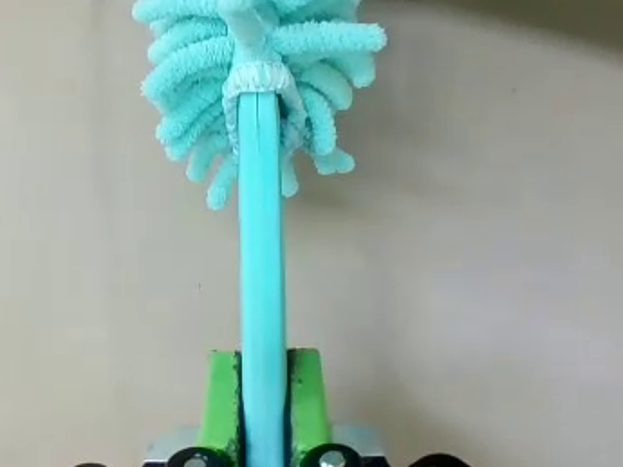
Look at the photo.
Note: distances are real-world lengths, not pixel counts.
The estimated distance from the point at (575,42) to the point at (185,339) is 22.5 cm.
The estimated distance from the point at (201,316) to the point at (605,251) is 17.8 cm.
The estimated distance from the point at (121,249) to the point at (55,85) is 10.8 cm.
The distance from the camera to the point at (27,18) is 35.0 cm.
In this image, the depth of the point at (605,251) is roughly 25.5 cm.
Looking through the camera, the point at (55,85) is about 33.4 cm away.
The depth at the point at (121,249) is 30.3 cm.
